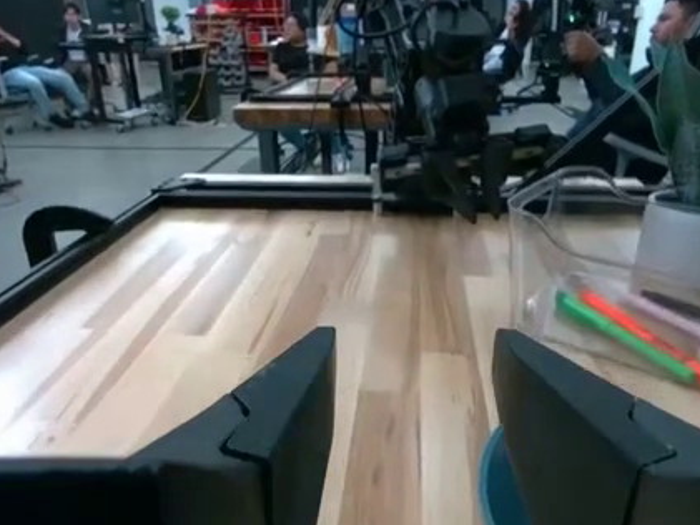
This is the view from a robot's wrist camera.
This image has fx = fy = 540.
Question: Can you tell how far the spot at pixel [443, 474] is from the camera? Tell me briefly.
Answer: 31.0 cm from the camera.

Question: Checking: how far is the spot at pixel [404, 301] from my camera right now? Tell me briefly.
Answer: I'd estimate 50.6 cm.

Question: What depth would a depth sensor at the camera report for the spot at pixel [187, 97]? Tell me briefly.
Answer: I'd estimate 547.4 cm.

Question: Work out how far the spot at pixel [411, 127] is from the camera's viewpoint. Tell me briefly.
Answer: It's 67.9 cm away.

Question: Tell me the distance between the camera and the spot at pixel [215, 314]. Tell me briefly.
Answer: It's 49.2 cm away.

